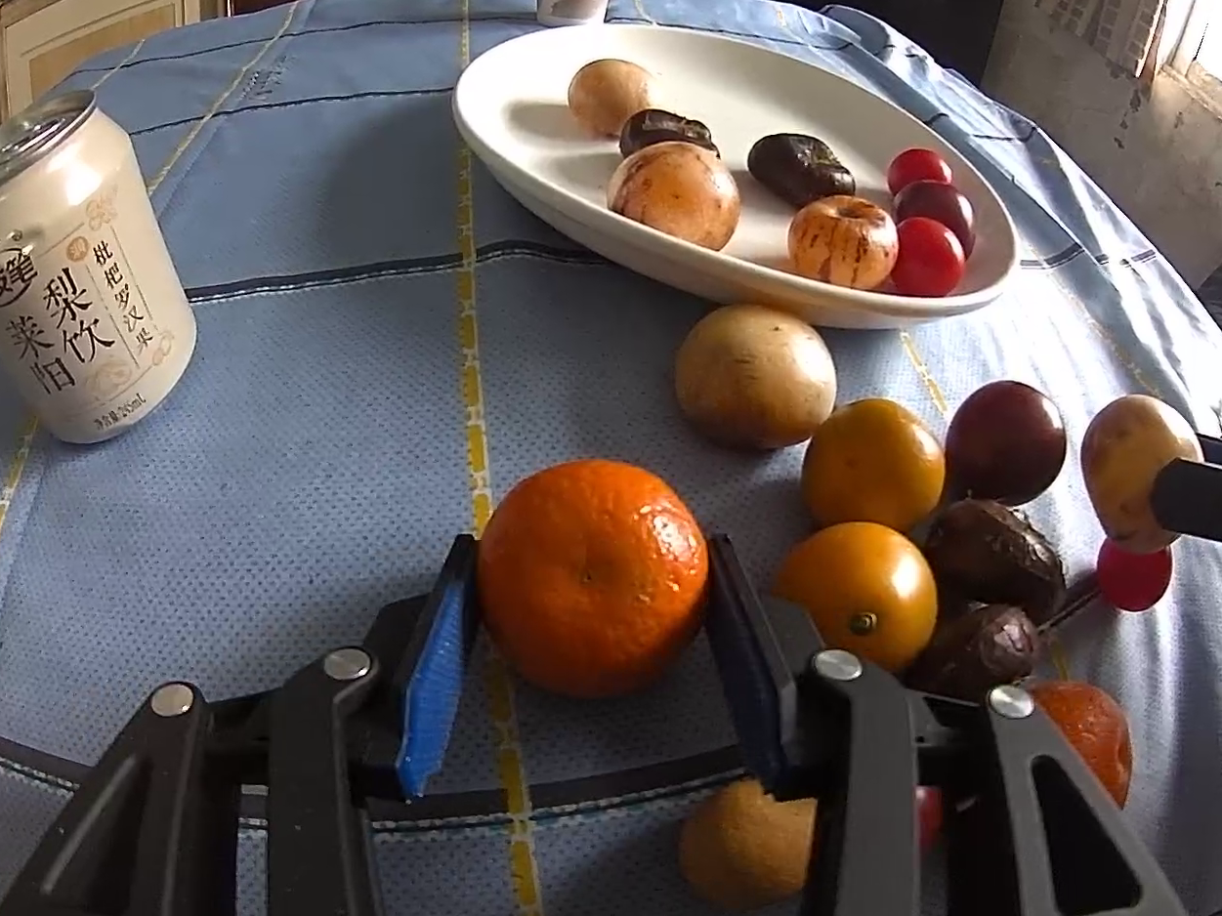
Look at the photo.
<question>In the frame, is the dark plum to the right or to the left of the orange mandarin?</question>
<answer>right</answer>
<question>What depth direction, closer to the camera or farther from it, takes the dark plum to the white oval plate at (794, 105)?</question>
<answer>farther</answer>
<question>In terms of the image's left and right, which way does the white oval plate at (794, 105) go to reach the orange mandarin?</question>
<answer>left</answer>
<question>Relative to where the white oval plate at (794, 105) is in the frame, is the dark plum up or down?</question>
<answer>down</answer>
